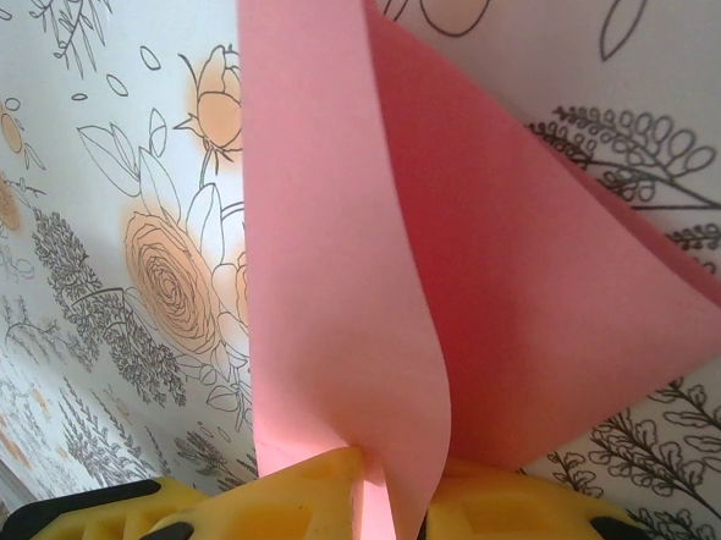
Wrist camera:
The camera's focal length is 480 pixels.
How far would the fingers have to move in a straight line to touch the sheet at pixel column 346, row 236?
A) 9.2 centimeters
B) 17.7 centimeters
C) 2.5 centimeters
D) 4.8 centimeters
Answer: D) 4.8 centimeters
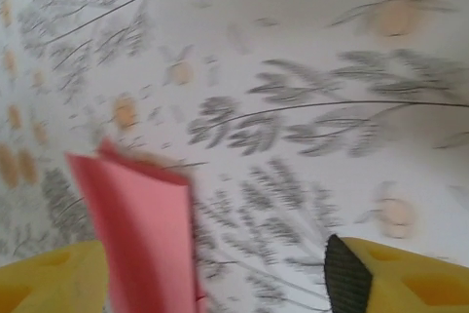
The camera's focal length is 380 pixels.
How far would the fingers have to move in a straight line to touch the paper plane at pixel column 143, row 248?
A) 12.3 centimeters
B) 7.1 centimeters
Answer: A) 12.3 centimeters
